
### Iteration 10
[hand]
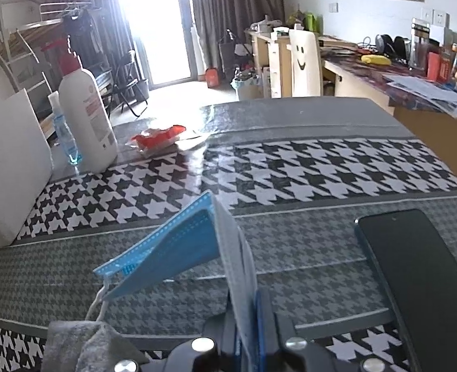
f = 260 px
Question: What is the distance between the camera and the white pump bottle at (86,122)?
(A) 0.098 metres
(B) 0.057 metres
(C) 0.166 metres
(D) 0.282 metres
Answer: (D) 0.282 metres

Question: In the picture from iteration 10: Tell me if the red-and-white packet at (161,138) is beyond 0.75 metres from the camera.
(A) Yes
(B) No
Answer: (B) No

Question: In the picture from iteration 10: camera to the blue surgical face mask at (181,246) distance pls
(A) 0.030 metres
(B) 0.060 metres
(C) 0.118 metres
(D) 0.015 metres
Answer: (C) 0.118 metres


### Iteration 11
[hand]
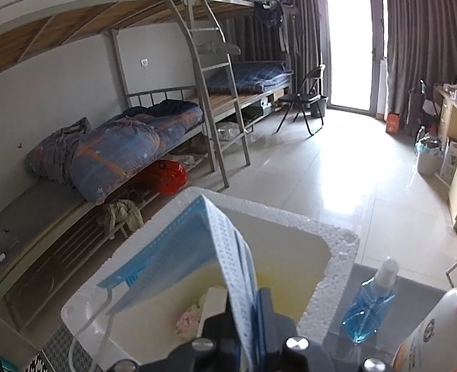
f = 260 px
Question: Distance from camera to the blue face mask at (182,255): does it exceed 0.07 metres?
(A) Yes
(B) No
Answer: (A) Yes

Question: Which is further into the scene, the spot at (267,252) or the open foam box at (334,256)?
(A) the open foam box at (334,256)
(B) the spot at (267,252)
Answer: (B) the spot at (267,252)


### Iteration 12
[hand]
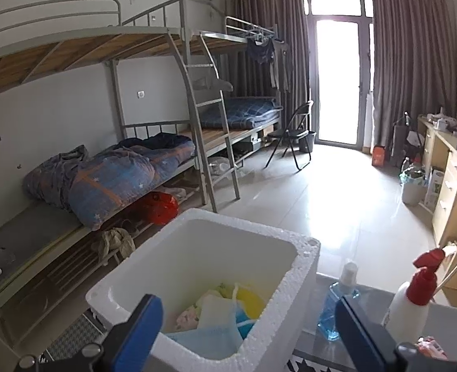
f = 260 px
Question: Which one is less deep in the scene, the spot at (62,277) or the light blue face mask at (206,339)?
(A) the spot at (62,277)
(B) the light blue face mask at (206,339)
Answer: (B) the light blue face mask at (206,339)

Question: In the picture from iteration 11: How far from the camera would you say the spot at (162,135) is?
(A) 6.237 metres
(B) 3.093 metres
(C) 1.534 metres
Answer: (C) 1.534 metres

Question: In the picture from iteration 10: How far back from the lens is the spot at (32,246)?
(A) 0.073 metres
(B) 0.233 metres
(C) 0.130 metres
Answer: (B) 0.233 metres

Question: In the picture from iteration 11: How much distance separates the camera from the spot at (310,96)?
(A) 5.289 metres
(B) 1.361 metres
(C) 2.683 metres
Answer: (C) 2.683 metres

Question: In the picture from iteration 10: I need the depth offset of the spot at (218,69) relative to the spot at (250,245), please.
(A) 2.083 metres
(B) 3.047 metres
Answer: (B) 3.047 metres

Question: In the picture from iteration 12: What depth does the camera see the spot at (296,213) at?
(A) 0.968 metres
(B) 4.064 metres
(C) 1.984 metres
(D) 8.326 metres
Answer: (C) 1.984 metres

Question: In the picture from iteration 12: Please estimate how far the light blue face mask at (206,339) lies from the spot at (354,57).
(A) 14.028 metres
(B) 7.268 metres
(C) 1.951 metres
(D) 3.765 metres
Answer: (D) 3.765 metres

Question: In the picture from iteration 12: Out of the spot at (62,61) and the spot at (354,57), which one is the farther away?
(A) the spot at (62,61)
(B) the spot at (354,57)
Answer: (B) the spot at (354,57)

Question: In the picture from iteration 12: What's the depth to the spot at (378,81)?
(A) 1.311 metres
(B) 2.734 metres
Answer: (B) 2.734 metres

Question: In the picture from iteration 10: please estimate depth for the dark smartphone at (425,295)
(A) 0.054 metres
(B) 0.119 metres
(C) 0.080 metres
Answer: (B) 0.119 metres

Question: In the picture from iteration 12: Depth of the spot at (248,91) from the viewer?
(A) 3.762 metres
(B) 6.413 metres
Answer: (A) 3.762 metres

